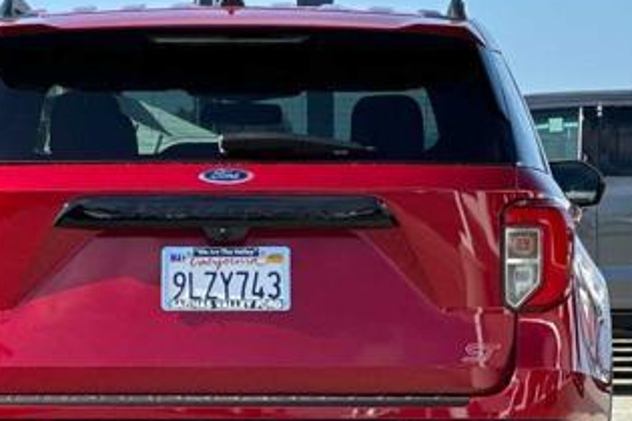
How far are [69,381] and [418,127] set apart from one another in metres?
1.11

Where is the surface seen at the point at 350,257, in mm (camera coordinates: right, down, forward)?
(85, 117, 6012)

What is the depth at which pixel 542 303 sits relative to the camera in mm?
6093

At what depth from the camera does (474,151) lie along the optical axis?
619 cm

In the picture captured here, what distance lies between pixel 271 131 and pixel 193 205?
1.07 ft

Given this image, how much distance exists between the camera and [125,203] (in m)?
6.01

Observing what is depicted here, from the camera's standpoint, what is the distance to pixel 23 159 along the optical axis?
241 inches

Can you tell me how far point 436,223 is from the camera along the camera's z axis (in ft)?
19.8

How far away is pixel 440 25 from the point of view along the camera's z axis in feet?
21.0

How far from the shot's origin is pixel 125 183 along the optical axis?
6.03 meters

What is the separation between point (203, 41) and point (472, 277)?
96 cm

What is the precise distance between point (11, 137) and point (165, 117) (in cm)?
42

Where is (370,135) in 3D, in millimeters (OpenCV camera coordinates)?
(138, -192, 6207)

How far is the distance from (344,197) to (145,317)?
58 centimetres

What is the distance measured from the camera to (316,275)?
598 centimetres

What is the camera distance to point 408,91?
20.7ft

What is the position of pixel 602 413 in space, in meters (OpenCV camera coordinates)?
(0.75, 0.53, 6.37)

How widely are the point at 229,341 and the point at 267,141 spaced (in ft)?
1.75
